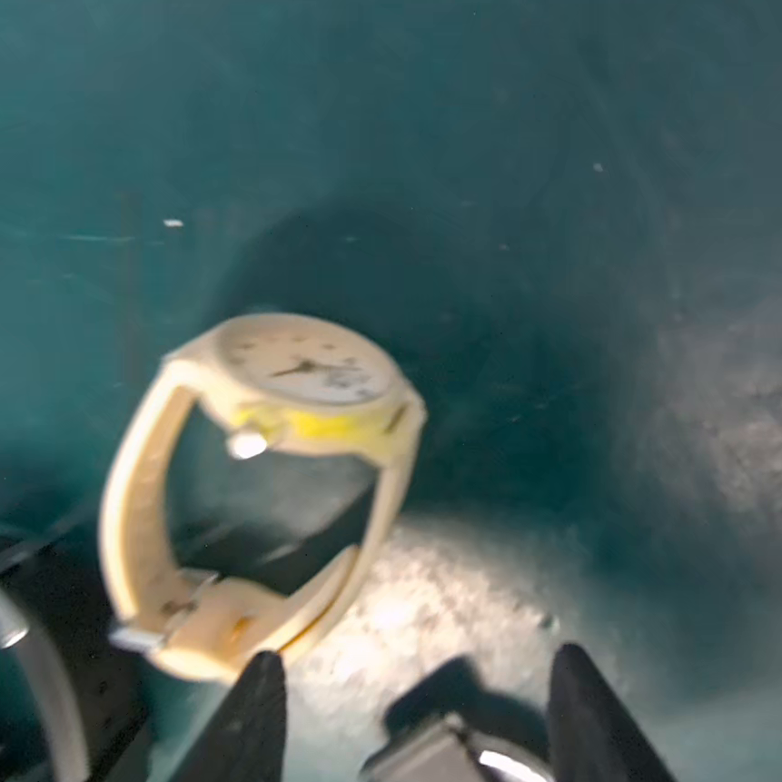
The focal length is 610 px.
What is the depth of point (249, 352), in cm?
9.7
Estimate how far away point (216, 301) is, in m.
0.120
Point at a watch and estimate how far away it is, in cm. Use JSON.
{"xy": [304, 391], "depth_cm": 9.5}
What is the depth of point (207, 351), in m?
0.096
